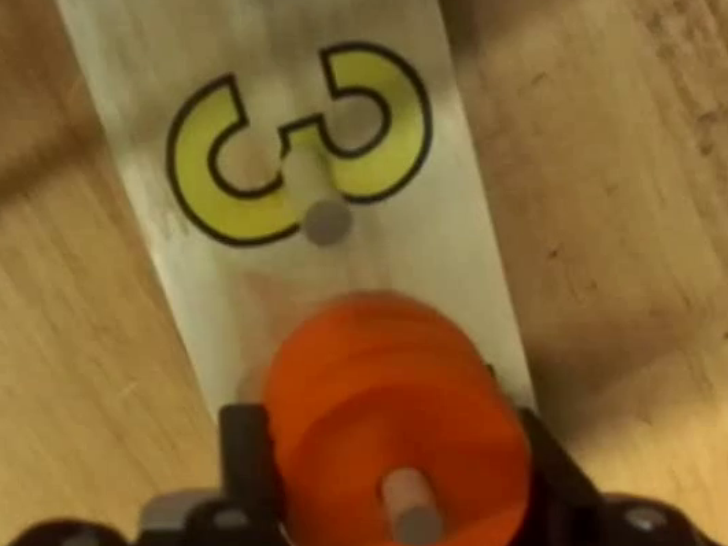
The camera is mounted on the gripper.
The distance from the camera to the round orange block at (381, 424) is 6in.
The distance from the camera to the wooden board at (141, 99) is 6in.
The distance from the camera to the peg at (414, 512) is 5in.
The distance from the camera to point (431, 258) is 7in.
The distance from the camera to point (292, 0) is 6in.
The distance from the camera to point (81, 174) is 6in.
